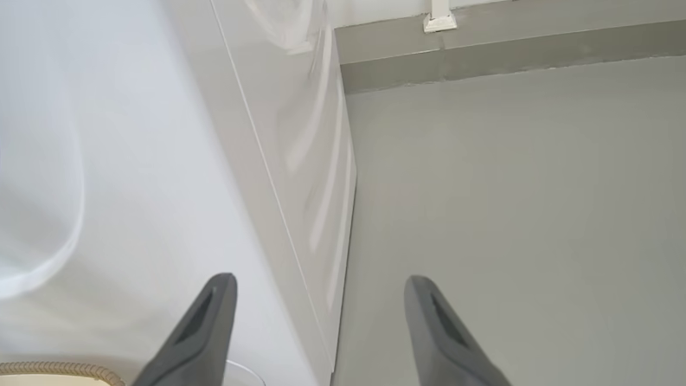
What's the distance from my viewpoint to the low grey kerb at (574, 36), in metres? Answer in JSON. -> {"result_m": 0.683}
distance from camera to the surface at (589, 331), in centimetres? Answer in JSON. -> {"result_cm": 39.4}
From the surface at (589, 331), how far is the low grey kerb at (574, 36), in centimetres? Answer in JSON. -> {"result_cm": 48.0}
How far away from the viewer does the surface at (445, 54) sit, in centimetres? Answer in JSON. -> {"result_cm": 71.9}
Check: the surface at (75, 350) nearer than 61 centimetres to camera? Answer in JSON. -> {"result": true}
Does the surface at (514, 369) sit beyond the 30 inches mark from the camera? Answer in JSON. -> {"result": false}
